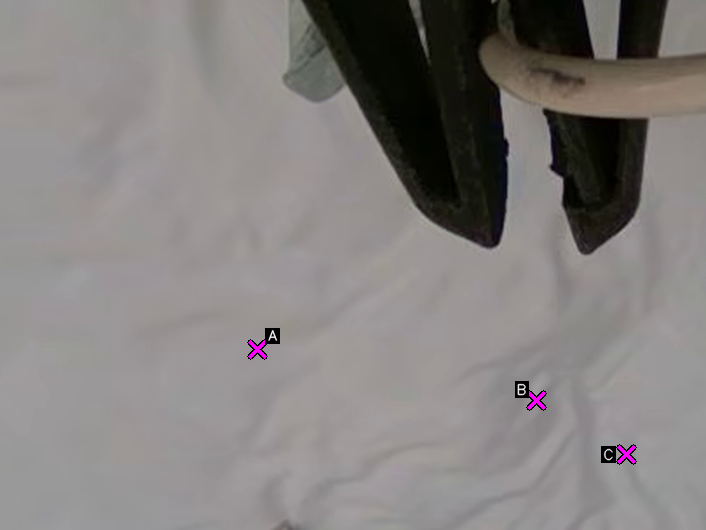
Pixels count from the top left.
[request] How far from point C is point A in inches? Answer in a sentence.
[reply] That's roughly 7.9 inches.
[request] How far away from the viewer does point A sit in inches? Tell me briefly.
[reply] Looks like 23.5 inches.
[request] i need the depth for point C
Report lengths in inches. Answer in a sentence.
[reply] The depth is 23.7 inches.
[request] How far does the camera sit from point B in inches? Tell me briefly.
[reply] 23.1 inches.
